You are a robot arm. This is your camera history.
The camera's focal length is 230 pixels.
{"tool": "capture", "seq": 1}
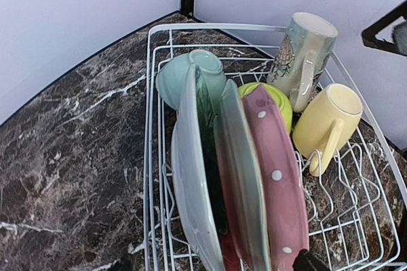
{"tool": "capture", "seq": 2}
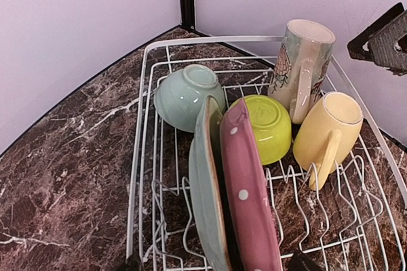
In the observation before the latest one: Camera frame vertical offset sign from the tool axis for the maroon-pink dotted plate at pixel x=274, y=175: up
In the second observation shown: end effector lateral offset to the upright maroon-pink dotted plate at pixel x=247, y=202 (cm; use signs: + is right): 1.9
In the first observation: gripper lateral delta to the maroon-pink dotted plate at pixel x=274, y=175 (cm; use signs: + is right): 3.7
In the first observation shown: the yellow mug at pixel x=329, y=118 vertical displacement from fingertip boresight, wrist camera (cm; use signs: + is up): 0.9
